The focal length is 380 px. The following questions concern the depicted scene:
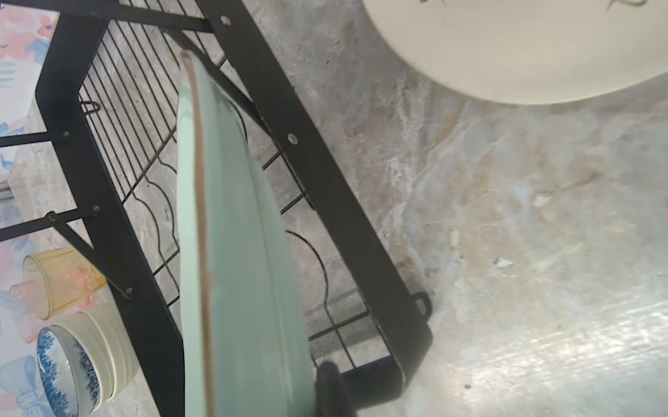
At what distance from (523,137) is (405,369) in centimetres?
13.9

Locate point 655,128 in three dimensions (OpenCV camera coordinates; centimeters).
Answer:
(15.2, -3.8, 20.2)

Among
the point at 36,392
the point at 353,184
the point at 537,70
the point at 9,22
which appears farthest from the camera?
the point at 36,392

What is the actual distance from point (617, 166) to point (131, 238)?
427 millimetres

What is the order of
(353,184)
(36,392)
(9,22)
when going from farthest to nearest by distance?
(36,392), (9,22), (353,184)

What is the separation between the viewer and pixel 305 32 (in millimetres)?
283

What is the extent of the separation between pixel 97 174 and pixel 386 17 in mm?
368

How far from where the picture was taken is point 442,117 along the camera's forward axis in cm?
24.9

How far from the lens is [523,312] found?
0.839ft

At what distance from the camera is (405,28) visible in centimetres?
22.1

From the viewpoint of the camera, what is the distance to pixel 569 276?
23.8 cm

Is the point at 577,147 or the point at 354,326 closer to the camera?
the point at 577,147

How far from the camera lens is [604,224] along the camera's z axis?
223 millimetres

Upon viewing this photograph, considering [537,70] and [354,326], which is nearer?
[537,70]

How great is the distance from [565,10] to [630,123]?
0.202 ft

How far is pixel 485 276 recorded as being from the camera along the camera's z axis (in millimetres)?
262

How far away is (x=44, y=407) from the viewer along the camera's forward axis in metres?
0.667

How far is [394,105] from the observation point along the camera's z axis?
263 millimetres

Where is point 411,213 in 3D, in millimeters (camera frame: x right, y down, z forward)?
(51, 2, 276)

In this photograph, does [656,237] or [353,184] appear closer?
[656,237]

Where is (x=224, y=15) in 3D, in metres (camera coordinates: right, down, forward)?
(-0.078, -0.128, 0.252)

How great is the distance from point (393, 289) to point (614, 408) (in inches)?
5.08

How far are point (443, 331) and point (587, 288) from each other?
0.090 meters
